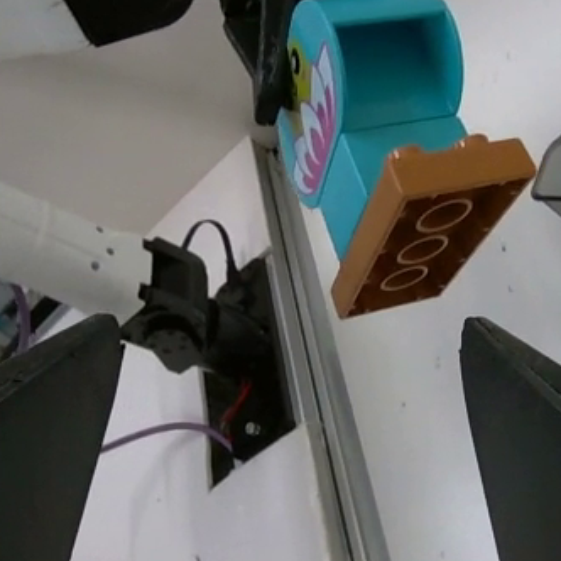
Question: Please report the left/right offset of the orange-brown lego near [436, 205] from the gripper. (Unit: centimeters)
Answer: right: 3.1 cm

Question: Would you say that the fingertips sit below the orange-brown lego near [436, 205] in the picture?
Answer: yes

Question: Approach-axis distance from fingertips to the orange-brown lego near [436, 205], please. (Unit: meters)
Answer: approximately 0.014 m

